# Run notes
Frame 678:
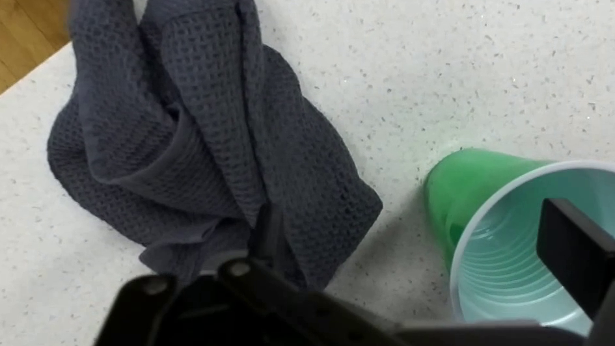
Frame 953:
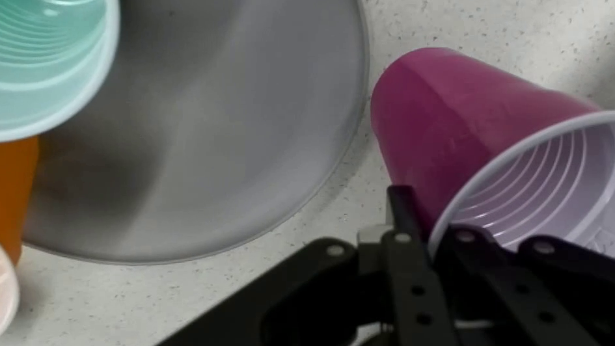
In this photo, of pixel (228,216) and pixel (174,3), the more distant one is pixel (228,216).
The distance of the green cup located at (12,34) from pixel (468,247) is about 196 mm.
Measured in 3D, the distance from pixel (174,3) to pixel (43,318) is 266 mm.
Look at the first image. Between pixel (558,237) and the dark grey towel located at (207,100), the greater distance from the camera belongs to the dark grey towel located at (207,100).
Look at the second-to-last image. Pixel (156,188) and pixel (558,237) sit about 169 mm from each other.
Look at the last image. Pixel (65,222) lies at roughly 314 mm from the camera.
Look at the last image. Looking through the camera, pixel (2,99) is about 167 mm away.
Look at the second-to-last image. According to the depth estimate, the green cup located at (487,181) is 194 mm from the camera.
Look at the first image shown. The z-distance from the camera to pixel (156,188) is 225 mm.
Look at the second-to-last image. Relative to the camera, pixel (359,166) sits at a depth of 292 mm.
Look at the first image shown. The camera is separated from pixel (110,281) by 309 mm.
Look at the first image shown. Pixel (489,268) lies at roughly 263 mm from the camera.
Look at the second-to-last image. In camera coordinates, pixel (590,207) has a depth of 218 mm.
